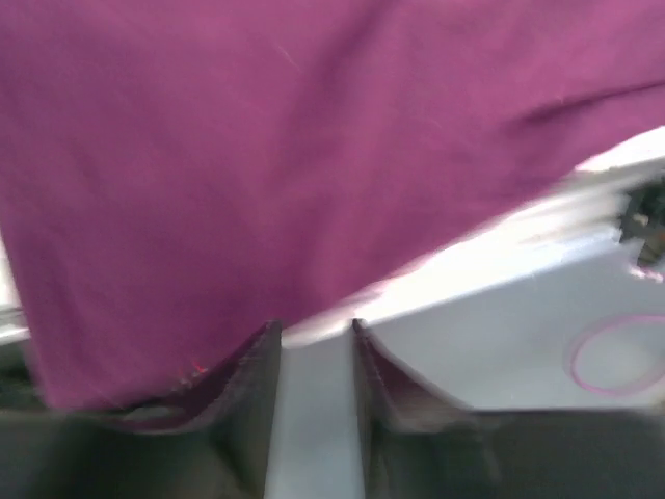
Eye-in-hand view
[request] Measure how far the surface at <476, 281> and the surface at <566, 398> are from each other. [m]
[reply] About 0.337 m.
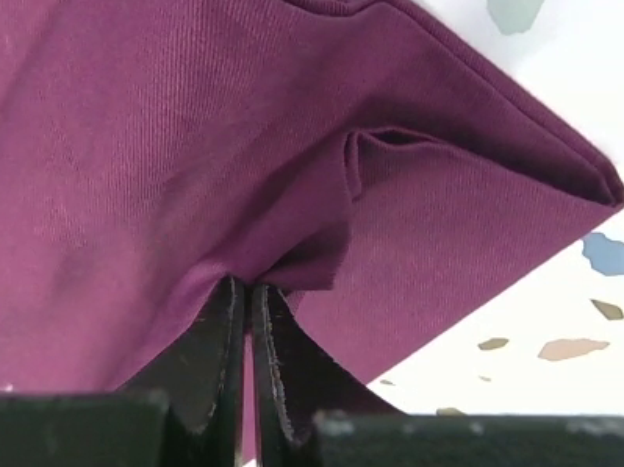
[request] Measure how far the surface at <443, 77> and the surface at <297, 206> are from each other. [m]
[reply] About 0.045 m.
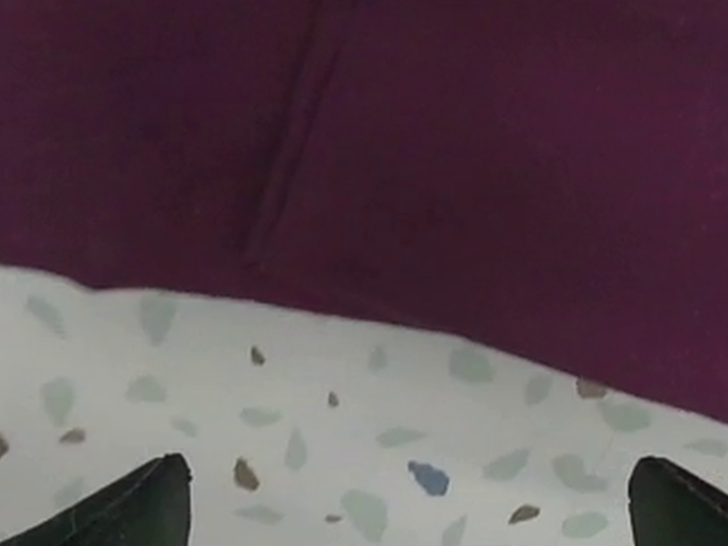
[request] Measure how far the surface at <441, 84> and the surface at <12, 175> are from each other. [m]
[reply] About 0.090 m.
